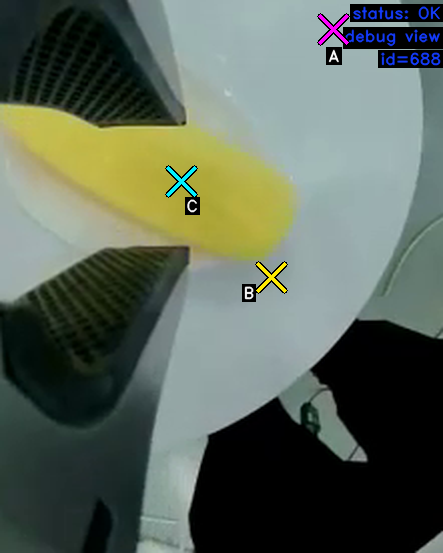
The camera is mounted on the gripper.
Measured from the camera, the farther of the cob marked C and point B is point B.
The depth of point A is 17 cm.
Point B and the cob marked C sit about 9 cm from each other.
